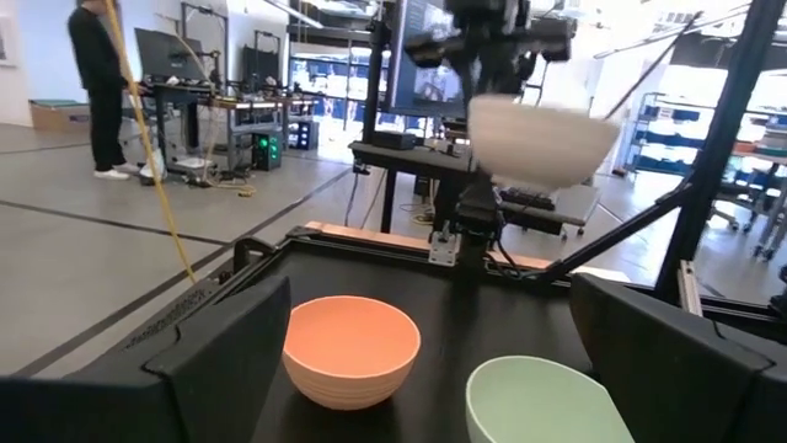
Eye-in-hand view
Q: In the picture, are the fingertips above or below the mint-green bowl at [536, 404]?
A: above
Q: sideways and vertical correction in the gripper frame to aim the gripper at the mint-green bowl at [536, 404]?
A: 131 mm to the right / 252 mm down
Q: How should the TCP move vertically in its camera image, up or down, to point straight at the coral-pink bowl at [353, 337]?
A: down
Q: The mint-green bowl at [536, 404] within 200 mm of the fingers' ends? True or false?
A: false
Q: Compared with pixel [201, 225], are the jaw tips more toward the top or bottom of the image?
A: bottom
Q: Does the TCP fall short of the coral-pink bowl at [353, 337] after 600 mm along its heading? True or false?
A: false
